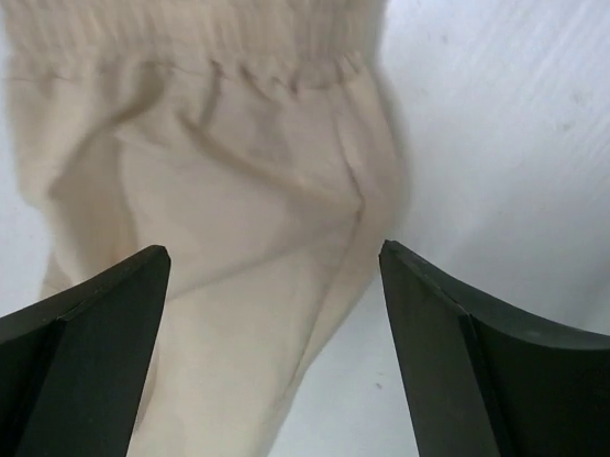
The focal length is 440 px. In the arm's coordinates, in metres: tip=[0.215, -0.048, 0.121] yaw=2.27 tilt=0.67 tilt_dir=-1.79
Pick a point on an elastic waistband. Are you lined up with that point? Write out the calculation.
Elastic waistband: pixel (199, 23)
Spot straight below the gripper: (355, 178)
Offset right in the picture ≈ -0.076 m
Offset up in the picture ≈ 0.077 m
Picture right, in the arm's axes = (cos(yaw), sin(yaw)) = (cos(2.27), sin(2.27)) = (-0.644, 0.765)
Picture up, in the arm's axes = (-sin(yaw), cos(yaw)) = (-0.765, -0.644)
Move = offset right × picture right + offset up × picture up = -0.076 × (-0.644, 0.765) + 0.077 × (-0.765, -0.644) = (-0.010, -0.108) m
New position = tip + move = (0.215, -0.048) + (-0.010, -0.108) = (0.205, -0.156) m
Length of the move = √((-0.010)² + (-0.108)²) = 0.108 m
Lined up (within 0.02 m)? 0.108 ≥ 0.02, so no
